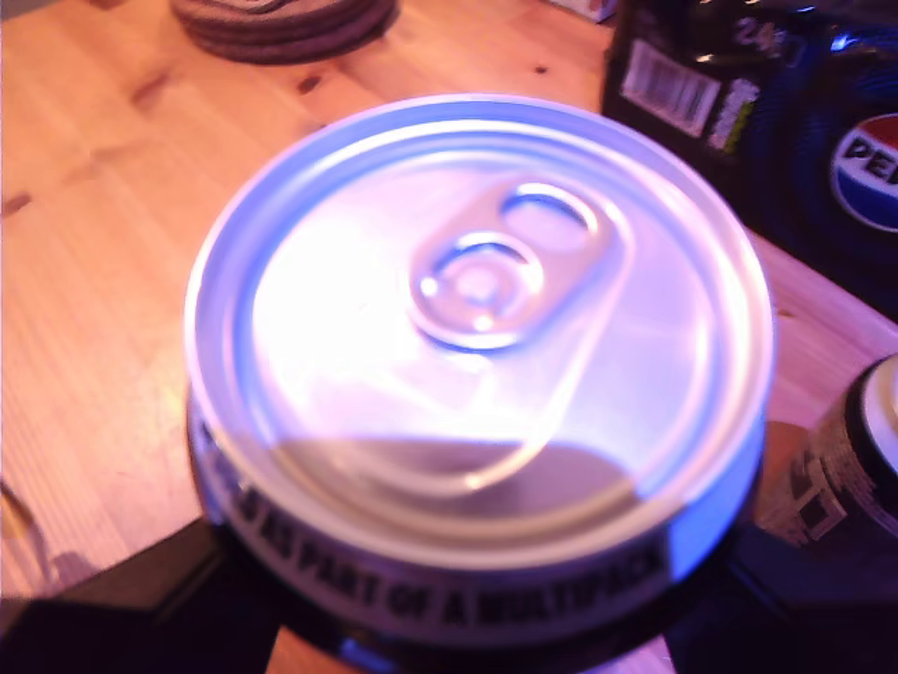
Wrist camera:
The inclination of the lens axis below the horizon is 53 deg.
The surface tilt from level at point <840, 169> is 84 deg.
